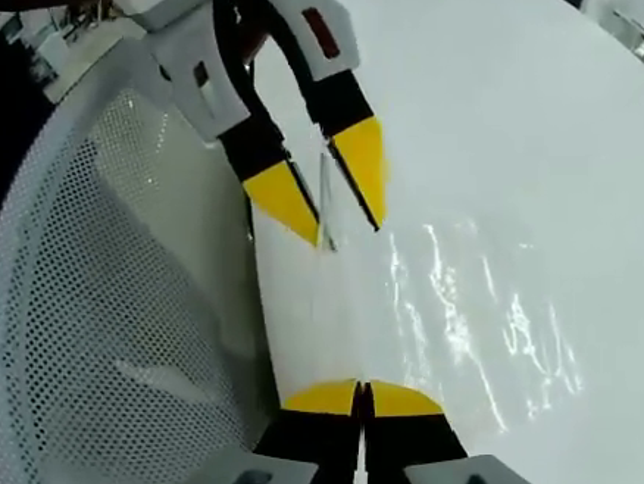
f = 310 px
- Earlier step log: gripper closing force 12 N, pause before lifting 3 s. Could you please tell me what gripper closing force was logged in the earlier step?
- The logged gripper closing force was 12 N.
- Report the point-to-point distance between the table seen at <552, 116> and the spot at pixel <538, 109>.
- 2.1cm
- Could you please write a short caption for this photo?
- Two yellow-tipped grippers work over a white surface with clear plastic on it, beside a mesh container.
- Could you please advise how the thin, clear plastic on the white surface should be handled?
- Pinch it gently by an edge and lift it slowly, as thin plastic can slip or tear.
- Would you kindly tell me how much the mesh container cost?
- Sorry, the photo can't show that.
